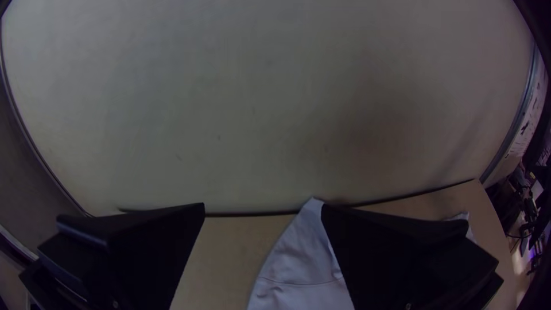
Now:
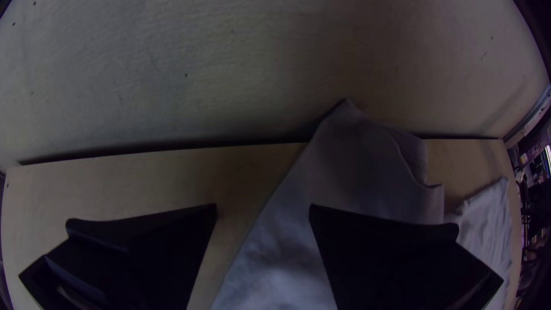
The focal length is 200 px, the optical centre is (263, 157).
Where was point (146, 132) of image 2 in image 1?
[232, 209]
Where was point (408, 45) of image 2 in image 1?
[337, 173]
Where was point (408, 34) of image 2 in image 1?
[336, 170]
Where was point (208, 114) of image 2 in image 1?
[261, 204]
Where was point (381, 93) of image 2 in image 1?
[331, 192]
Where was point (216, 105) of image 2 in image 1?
[264, 201]
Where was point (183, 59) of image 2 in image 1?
[256, 188]
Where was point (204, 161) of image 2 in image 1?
[260, 221]
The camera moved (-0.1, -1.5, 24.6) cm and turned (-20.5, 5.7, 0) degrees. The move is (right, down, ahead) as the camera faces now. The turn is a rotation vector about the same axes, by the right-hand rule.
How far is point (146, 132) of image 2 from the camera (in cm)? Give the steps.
Match in image 1: (232, 209)
Lens distortion: too large to triangulate
Estimated depth ≈ 14.6 cm
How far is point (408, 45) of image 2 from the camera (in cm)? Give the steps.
Match in image 1: (337, 173)
Lens distortion: too large to triangulate
Estimated depth ≈ 9.2 cm
